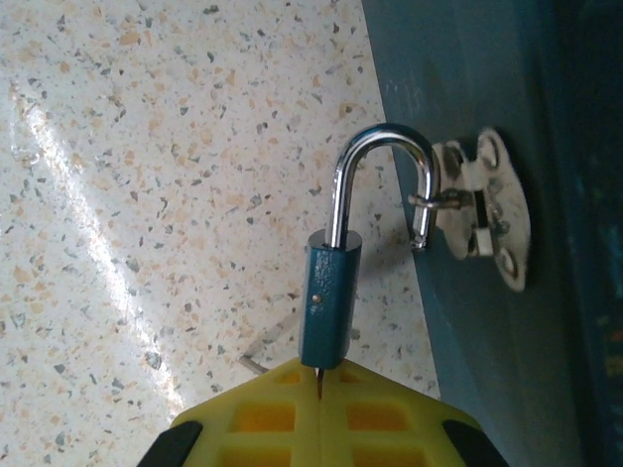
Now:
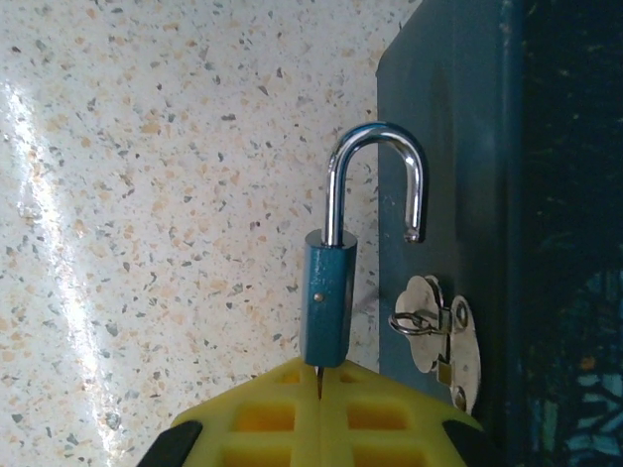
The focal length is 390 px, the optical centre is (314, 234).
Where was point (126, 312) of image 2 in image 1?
[143, 245]
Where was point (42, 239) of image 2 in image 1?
[43, 180]
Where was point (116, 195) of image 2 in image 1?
[108, 120]
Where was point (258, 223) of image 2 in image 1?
[265, 124]
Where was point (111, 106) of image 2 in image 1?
[82, 21]
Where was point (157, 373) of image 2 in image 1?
[188, 305]
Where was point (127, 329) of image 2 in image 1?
[148, 263]
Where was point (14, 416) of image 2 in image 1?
[56, 367]
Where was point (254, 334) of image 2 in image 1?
[283, 248]
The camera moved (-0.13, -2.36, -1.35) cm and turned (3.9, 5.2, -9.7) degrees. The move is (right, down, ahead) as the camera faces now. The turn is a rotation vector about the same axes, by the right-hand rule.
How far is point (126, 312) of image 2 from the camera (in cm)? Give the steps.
Match in image 1: (143, 245)
Lens distortion: small
Without the rotation = (143, 245) rotated by (-3.9, -5.2, 9.7) degrees = (97, 239)
Shift in y = 239 - 312 = -73 px
Pixels from centre = 239 - 234 = 5 px
Depth = (focal length * move down - pixels from centre * move ahead) / shift = (390 * (-2.36) - 5 * (-1.35)) / (-73) = (-920.4 - (-6.75)) / (-73) = -913.65 / (-73) = 12.5 cm
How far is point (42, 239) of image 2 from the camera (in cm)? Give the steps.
Match in image 1: (43, 180)
Lens distortion: small
Without the rotation = (43, 180) rotated by (-3.9, -5.2, 9.7) degrees = (2, 153)
Shift in y = 153 - 239 = -86 px
Pixels from centre = 153 - 234 = -81 px
Depth = (focal length * move down - pixels from centre * move ahead) / shift = (390 * (-2.36) - (-81) * (-1.35)) / (-86) = (-920.4 - 109.35) / (-86) = -1029.75 / (-86) = 12.0 cm
